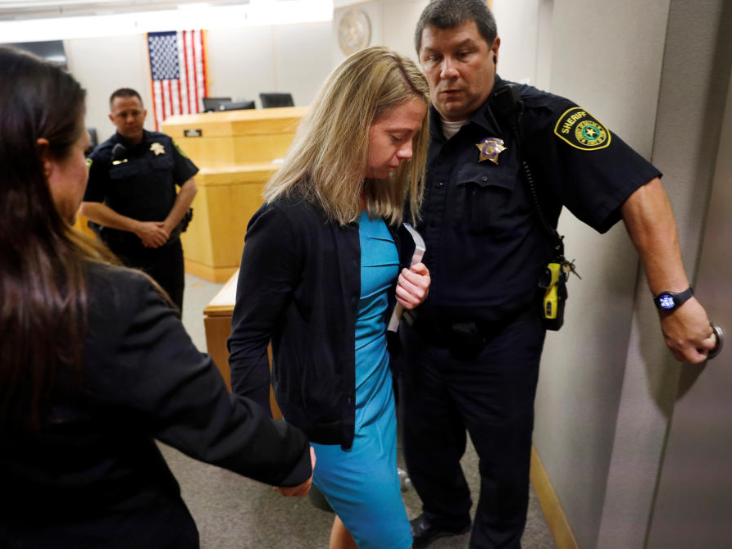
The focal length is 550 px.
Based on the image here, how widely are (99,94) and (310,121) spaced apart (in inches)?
350

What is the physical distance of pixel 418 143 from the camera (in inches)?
51.5

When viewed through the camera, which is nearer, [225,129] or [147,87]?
[225,129]

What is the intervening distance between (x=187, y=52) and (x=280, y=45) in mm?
1409

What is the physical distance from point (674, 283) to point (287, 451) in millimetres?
862

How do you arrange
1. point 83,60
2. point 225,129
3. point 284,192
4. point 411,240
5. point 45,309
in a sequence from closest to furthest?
point 45,309
point 284,192
point 411,240
point 225,129
point 83,60

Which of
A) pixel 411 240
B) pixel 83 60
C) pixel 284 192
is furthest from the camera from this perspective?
pixel 83 60

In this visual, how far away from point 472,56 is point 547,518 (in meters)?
1.59

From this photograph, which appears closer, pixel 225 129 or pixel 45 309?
pixel 45 309

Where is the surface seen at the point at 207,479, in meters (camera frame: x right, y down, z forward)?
(-0.66, 0.86, 2.27)

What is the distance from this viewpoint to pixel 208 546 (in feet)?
6.18

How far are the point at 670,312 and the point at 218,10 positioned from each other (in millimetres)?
4166

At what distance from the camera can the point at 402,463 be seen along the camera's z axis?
2365mm

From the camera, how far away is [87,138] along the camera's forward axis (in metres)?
0.69

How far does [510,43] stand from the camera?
2.66 metres

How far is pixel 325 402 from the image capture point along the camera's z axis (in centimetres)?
113

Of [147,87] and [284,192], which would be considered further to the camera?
[147,87]

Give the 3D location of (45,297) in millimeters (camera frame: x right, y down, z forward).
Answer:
(-351, 25, 593)

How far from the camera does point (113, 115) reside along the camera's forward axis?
9.05 feet

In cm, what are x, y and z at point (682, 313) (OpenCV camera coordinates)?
(65, 8, 113)

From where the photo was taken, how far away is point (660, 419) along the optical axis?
1.32 meters

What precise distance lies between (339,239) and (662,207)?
0.70 m

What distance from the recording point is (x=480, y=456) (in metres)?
1.55
